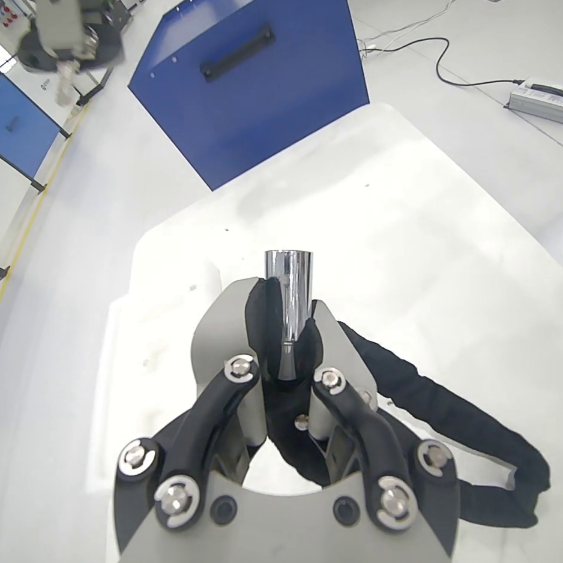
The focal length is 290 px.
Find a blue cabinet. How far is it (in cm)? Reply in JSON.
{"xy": [257, 76], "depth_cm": 51.4}
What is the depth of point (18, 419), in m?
1.56
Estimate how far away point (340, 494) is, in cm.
6.1
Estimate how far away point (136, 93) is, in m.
0.51
